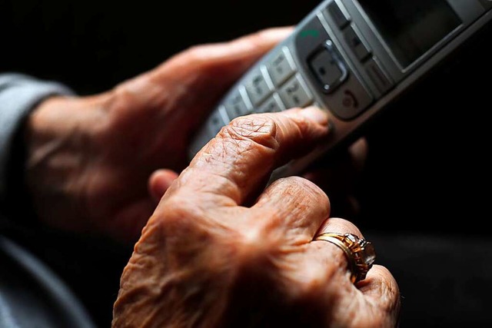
Prompt: Tell me the width of the navigation button at [328, 67] in the real world. Measure in millimetres.
Response: 18 millimeters.

Prompt: Distance, the phone keypad at [260, 94] to the gold ring at [353, 252]?
A) 55 millimeters
B) 107 millimeters
C) 28 millimeters
D) 211 millimeters
Response: B

Prompt: From this vantage point, how far off is the phone keypad?
A) 360 millimeters
B) 1215 millimeters
C) 661 millimeters
D) 2233 millimeters
Response: A

